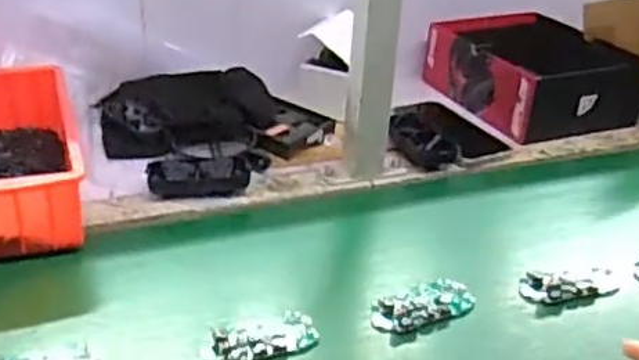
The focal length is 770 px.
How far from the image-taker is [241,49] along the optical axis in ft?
3.410

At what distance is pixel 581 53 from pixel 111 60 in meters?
0.662

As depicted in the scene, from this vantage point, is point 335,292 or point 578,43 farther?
point 578,43

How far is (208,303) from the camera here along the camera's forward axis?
68.9cm

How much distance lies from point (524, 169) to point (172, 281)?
1.540 ft

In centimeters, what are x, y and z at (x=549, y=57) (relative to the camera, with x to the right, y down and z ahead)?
(33.8, -18.0, 116.9)

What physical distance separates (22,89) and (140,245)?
30.1 cm

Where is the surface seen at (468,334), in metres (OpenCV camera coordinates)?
(0.130, 0.135, 0.677)

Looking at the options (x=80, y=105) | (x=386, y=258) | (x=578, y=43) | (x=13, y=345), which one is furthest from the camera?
(x=578, y=43)

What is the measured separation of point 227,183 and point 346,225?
136mm

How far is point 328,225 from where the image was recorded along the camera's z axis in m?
0.825

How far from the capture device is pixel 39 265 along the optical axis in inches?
28.22

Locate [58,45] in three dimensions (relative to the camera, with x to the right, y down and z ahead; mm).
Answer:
(-332, -172, 968)

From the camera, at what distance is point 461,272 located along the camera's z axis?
2.532 ft

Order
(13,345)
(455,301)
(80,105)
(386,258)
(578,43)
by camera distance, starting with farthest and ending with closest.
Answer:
(578,43) → (80,105) → (386,258) → (455,301) → (13,345)

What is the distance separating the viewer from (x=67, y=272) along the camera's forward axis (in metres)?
0.714

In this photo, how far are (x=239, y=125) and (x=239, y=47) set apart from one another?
0.538 feet

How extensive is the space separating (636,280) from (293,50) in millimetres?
527

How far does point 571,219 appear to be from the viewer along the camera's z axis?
87.8 centimetres

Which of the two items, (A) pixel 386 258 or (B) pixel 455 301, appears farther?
(A) pixel 386 258

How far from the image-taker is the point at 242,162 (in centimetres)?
84.6

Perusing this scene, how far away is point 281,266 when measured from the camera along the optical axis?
2.453 feet

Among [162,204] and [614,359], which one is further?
[162,204]
